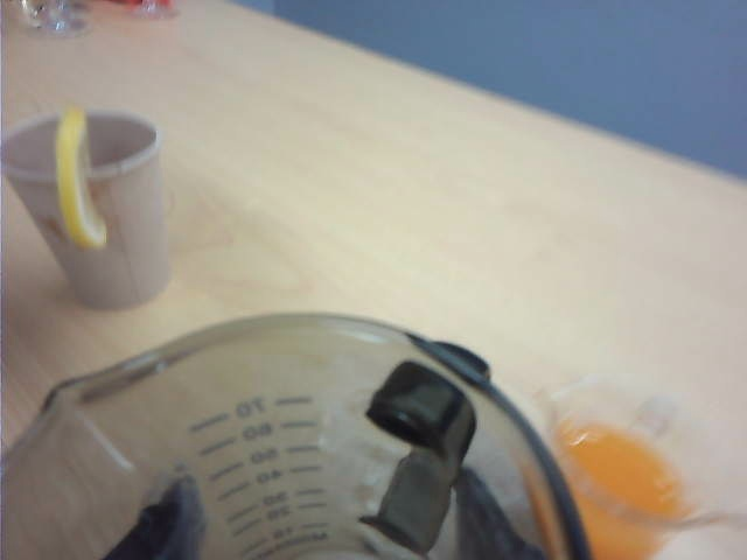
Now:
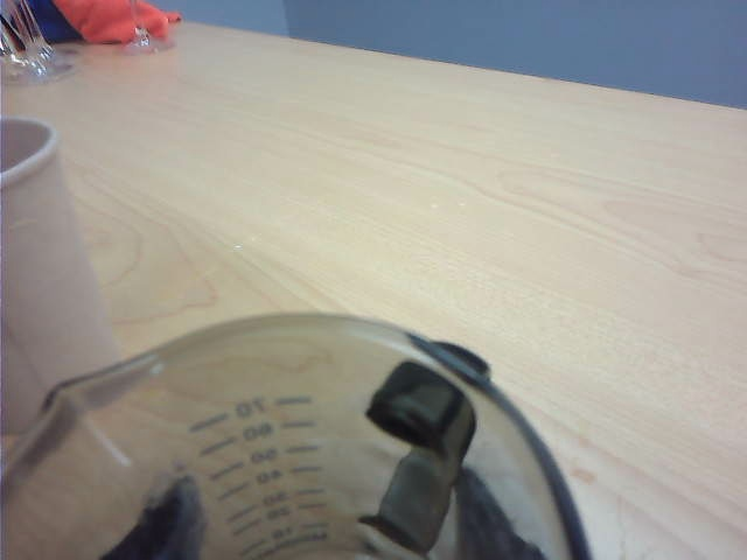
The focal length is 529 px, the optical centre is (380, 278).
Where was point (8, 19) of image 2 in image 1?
out of view
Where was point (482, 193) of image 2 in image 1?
[424, 185]
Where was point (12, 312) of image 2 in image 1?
[125, 235]
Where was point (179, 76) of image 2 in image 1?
[185, 47]
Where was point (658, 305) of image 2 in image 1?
[520, 274]
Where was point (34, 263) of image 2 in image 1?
[142, 207]
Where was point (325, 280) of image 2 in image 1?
[307, 236]
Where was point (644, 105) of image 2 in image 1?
[558, 129]
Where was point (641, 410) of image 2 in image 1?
[491, 331]
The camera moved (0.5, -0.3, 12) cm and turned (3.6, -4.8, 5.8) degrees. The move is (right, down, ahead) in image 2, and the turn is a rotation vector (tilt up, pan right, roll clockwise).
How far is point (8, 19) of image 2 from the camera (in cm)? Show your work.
Match in image 1: out of view, so can't triangulate
Estimated depth ≈ 62.2 cm
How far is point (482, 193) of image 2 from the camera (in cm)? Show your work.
Match in image 1: (424, 185)
Lens distortion: small
Corrected for the turn = (424, 185) rotated by (-3.6, 4.8, -5.8) degrees = (460, 212)
Shift in x = 460 - 482 = -22 px
Pixels from centre = 460 - 380 = 80 px
Depth = (focal length × move right - pixels from centre × move ahead) / shift = (529 × 0.5 - 80 × 12) / (-22) = (264.5 - 960) / (-22) = -695.5 / (-22) = 31.6 cm
